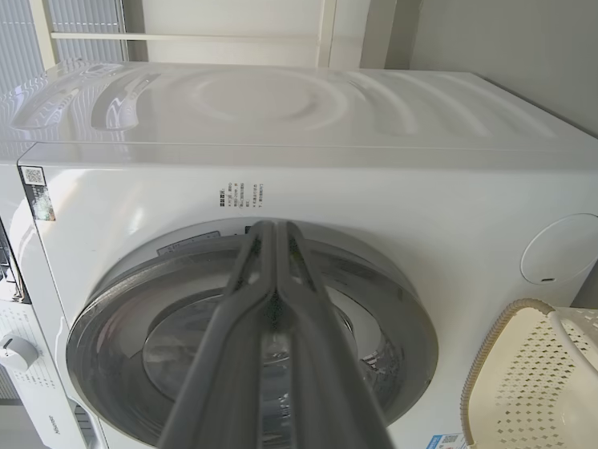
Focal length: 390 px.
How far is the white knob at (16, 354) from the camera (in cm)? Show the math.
True size ≈ 5.2 cm
Endpoints: (0, 339), (29, 366)
Size in the image = √((29 - 0)² + (366 - 339)²) = 40 px
Depth = focal length × true size / size in the image = 390 × 5.2 / 40 = 50.7 cm
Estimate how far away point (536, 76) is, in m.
0.567
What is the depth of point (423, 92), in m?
0.580
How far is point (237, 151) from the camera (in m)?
0.399
